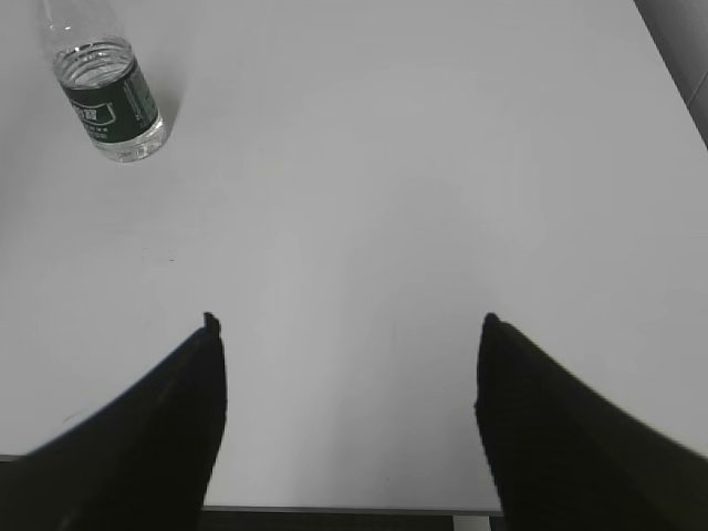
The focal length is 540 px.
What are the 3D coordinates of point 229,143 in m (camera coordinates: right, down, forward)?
(-0.110, -0.089, 0.472)

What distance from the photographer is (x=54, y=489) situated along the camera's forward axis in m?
0.065

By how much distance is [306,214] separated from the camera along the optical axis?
424 mm

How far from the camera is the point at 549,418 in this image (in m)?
0.085

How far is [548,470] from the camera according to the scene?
0.085m

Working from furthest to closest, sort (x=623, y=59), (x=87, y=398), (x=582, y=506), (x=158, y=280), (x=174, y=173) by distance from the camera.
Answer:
(x=623, y=59), (x=174, y=173), (x=158, y=280), (x=87, y=398), (x=582, y=506)

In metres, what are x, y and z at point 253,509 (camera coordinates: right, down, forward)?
(-0.056, 0.145, 0.301)

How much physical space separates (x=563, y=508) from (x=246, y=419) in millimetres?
276

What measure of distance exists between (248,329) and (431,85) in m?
0.294

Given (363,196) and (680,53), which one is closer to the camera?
(363,196)

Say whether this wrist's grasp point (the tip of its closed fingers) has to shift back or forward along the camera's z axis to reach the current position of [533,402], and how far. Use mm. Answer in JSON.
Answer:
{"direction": "back", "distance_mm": 31}

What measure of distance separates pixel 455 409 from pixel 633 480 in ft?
0.907

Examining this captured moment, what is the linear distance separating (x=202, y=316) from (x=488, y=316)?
0.194 m

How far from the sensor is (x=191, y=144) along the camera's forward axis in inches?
18.57

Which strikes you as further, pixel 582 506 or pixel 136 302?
pixel 136 302

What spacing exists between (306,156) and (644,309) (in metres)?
0.280

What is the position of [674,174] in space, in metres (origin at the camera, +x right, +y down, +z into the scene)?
(0.258, -0.058, 0.445)

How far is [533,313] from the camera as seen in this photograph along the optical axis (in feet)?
1.213

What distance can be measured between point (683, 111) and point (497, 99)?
0.164m

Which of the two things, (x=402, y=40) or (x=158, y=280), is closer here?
(x=158, y=280)

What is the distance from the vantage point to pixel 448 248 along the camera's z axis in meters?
0.402

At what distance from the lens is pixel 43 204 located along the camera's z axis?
0.432 m

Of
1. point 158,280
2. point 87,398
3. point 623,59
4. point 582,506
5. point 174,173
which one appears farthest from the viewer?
point 623,59

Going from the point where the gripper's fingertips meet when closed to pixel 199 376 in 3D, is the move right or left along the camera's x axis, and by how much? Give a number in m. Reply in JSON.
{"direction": "left", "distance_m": 0.028}

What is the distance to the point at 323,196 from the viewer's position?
434 mm

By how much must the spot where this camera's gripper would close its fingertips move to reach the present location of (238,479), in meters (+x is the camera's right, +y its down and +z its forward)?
(-0.066, 0.107, 0.188)

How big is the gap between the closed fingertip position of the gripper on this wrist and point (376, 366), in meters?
0.233
